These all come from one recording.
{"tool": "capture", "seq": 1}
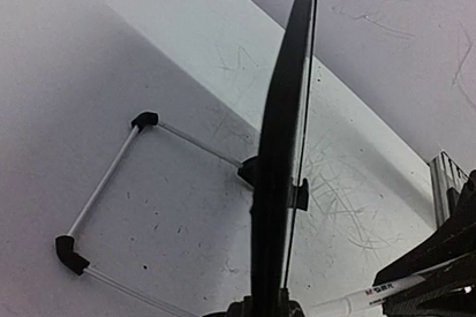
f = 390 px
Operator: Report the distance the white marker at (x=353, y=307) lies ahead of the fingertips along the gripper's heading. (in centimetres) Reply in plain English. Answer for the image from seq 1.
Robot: The approach-axis offset between the TCP and the white marker at (x=353, y=307) is 5.4 centimeters.
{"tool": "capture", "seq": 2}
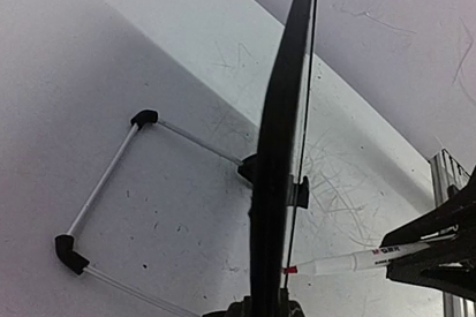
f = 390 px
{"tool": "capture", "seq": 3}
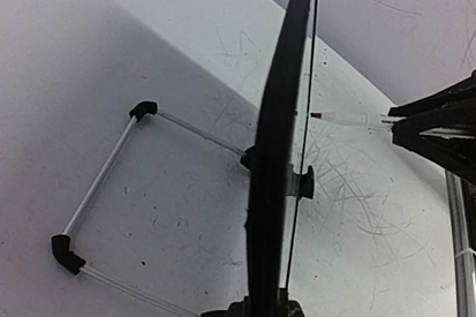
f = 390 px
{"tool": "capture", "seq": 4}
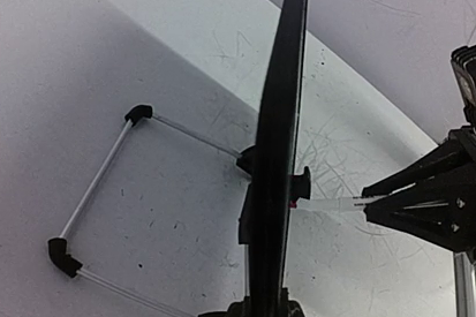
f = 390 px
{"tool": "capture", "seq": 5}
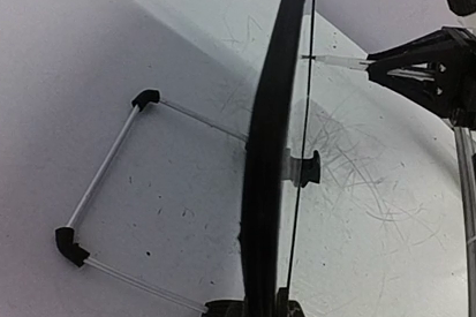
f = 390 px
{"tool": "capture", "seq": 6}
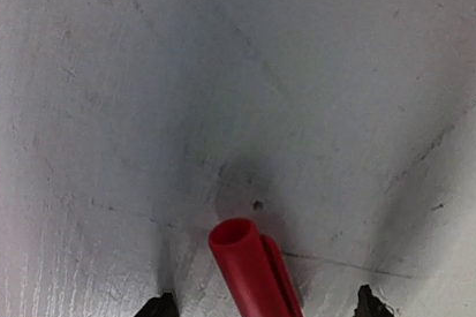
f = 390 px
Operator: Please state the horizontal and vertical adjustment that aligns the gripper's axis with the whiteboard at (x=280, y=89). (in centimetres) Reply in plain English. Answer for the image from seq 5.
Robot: Lining up the fingers on the whiteboard at (x=280, y=89) means moving them 0.2 centimeters to the right and 6.2 centimeters up.
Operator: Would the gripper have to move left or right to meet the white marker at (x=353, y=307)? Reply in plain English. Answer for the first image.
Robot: Relative to the gripper, the white marker at (x=353, y=307) is on the right.
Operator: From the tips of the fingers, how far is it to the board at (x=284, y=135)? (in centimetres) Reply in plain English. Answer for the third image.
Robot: The board at (x=284, y=135) sits 5.6 centimeters from the gripper's fingertips.
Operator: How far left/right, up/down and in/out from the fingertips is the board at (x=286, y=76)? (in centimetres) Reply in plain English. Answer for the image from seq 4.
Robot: Along the gripper's own axes, the board at (x=286, y=76) is offset from the fingertips by 0.3 centimeters to the right, 6.3 centimeters up and 0.3 centimeters forward.
